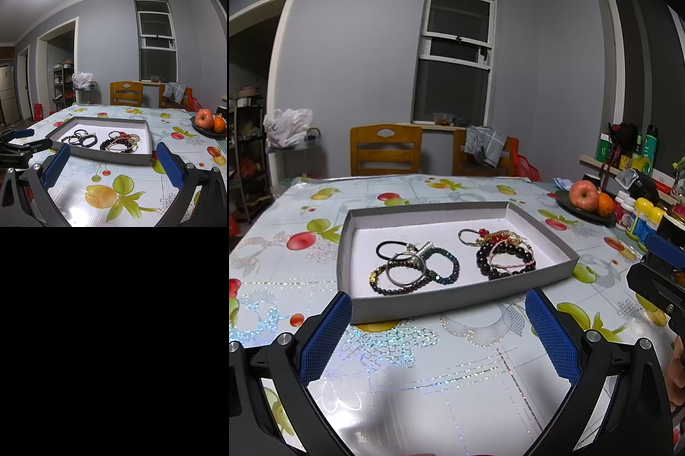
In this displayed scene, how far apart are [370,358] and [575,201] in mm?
544

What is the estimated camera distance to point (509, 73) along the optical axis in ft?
4.01

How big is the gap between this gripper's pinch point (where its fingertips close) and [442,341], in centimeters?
8.0

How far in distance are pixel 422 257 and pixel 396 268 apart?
3.8cm

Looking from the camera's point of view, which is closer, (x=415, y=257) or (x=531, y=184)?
(x=415, y=257)

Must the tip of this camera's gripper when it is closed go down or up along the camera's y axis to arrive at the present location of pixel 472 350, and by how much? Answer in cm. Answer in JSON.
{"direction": "down", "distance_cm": 7.1}

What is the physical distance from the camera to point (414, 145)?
44.52 inches

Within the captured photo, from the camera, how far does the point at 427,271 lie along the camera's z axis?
252 millimetres

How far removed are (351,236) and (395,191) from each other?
23.6 cm

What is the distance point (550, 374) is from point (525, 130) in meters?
1.61

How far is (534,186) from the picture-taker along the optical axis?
28.37 inches

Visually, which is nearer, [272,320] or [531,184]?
[272,320]

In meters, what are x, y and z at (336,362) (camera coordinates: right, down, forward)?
(-0.098, 0.112, 0.133)

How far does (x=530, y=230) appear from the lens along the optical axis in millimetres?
362

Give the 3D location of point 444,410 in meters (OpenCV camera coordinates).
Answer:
(-0.006, 0.134, 0.116)

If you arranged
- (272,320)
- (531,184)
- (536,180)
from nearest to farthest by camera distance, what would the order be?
(272,320), (531,184), (536,180)

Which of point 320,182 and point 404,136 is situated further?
point 404,136

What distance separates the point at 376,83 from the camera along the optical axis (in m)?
1.01

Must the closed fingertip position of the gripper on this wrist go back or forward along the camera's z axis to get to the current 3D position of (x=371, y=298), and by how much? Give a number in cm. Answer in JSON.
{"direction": "forward", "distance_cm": 3.3}

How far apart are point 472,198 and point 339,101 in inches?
43.10

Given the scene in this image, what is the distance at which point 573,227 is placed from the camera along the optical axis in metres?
0.45

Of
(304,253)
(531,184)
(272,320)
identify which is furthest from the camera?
(531,184)

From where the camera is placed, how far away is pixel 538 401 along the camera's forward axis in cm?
12.4

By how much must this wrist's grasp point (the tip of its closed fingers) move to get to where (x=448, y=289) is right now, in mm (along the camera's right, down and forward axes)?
(4, 18, 59)

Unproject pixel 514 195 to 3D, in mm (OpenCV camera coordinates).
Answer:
(164, -91, 588)

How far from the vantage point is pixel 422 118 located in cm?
129.0

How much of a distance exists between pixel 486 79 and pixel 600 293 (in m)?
1.54
